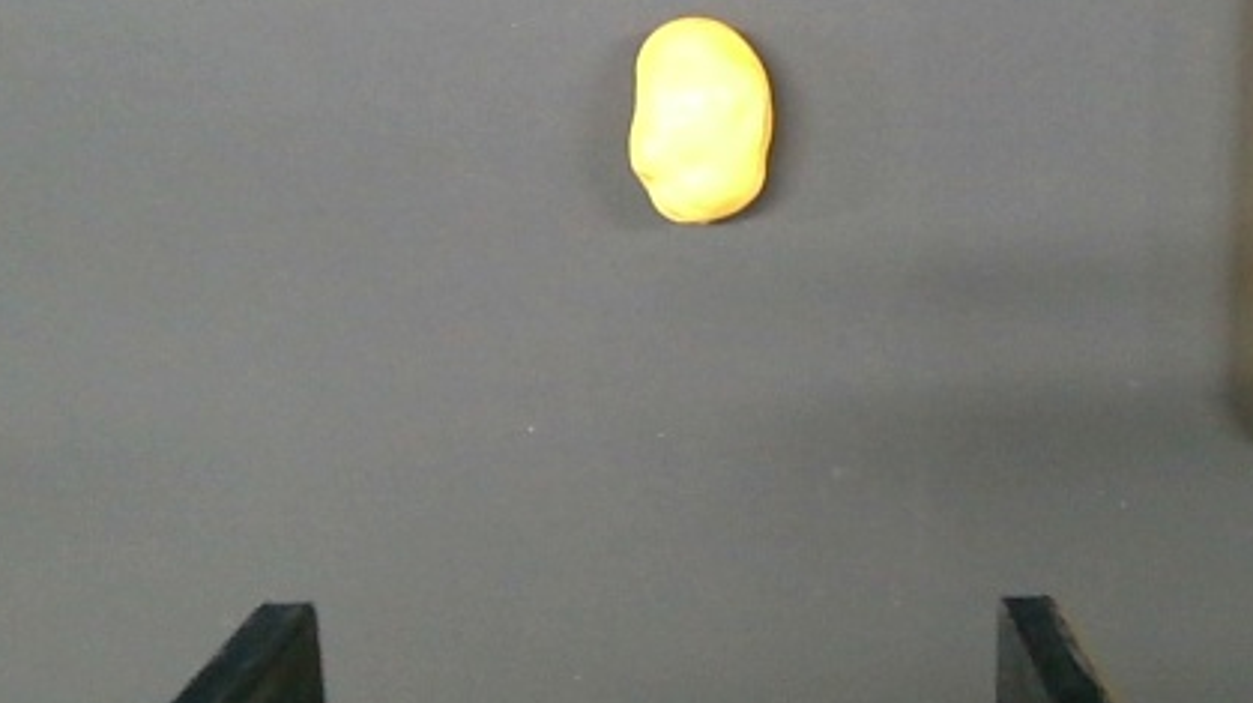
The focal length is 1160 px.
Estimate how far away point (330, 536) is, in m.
0.622
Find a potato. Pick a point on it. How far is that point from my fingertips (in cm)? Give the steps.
Where the fingertips would meet: pixel (663, 675), depth: about 16.4 cm
Potato: pixel (698, 118), depth: about 51.9 cm
Ahead = object depth - fingertip depth = 51.9 - 16.4 = 35.5 cm
Right of the fingertips: about -0.7 cm
Down from the fingertips: about -11.5 cm
Distance = sqrt(ahead^2 + right^2 + down^2) = sqrt(35.5^2 + (-0.7)^2 + (-11.5)^2) = 37.3 cm
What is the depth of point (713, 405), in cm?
59.8
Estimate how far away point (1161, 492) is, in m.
0.596
